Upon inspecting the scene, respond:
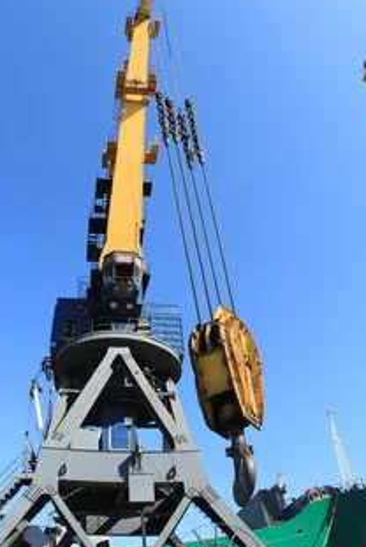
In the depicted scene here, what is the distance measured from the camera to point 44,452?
16.0m

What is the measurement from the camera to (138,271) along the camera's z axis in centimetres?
1951

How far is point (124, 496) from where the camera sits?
17.8 m

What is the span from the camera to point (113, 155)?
2454cm

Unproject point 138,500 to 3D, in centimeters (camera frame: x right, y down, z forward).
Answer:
(-128, 646, 1581)

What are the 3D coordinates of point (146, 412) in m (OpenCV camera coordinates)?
(-1.35, 5.19, 20.51)

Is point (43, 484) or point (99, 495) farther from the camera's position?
point (99, 495)

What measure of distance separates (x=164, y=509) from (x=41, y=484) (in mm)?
5398

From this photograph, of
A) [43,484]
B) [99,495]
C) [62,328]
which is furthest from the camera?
[62,328]

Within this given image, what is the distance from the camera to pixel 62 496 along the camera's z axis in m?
16.7

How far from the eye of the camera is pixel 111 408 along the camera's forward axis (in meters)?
20.0

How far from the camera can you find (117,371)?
18737mm

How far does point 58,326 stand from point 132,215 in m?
5.94

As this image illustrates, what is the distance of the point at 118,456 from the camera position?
16568 mm

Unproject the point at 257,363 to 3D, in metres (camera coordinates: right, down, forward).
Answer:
(2.54, 2.97, 18.05)

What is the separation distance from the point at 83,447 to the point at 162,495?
125 inches

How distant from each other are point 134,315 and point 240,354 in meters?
4.41

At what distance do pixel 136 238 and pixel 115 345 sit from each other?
423 cm

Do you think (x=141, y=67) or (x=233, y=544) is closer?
(x=233, y=544)

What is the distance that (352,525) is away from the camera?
75.4 ft

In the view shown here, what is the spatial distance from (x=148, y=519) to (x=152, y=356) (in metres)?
5.84

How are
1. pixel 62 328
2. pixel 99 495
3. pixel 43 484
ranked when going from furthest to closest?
pixel 62 328 → pixel 99 495 → pixel 43 484

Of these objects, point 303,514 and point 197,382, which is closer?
point 197,382
